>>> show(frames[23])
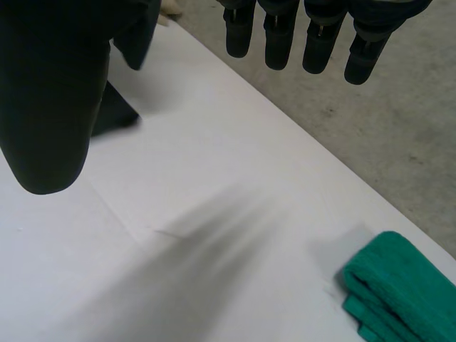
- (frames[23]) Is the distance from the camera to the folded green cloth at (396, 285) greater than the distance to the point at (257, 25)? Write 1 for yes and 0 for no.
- 0
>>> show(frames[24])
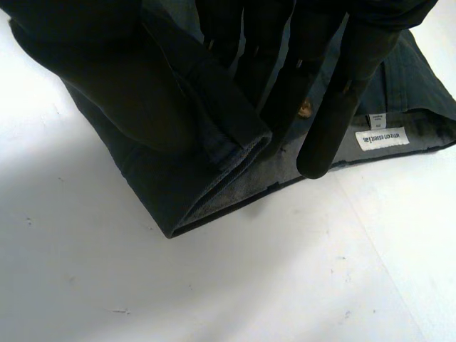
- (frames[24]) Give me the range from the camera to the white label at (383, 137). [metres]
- The white label at (383, 137) sits about 0.241 m away.
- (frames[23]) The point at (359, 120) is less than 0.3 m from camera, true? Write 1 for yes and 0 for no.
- 0
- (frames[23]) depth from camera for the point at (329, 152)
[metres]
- Roughly 0.682 m.
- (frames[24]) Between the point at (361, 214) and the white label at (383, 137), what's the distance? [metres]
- roughly 0.076 m
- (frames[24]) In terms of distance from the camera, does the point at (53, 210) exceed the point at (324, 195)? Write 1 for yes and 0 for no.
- 0
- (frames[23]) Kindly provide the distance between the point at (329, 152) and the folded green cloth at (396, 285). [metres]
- roughly 0.395 m
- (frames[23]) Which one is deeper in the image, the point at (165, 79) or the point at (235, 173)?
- The point at (165, 79) is more distant.
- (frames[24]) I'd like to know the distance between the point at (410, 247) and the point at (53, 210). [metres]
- Somewhere around 0.251 m.
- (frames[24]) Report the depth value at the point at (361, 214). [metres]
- The depth is 0.210 m.
